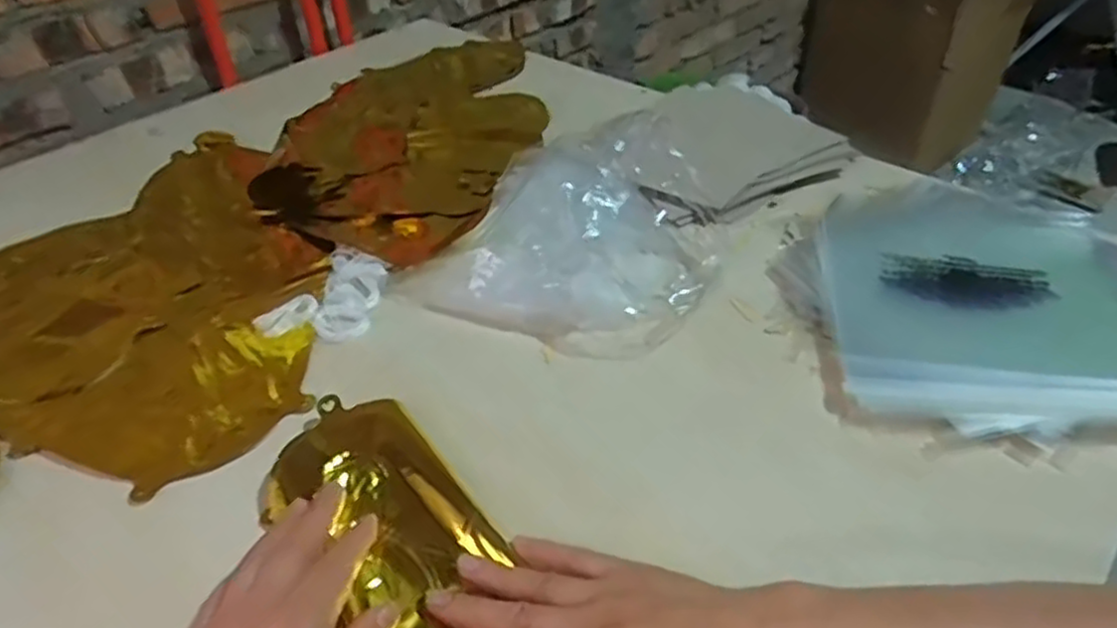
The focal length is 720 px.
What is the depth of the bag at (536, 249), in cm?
58.0
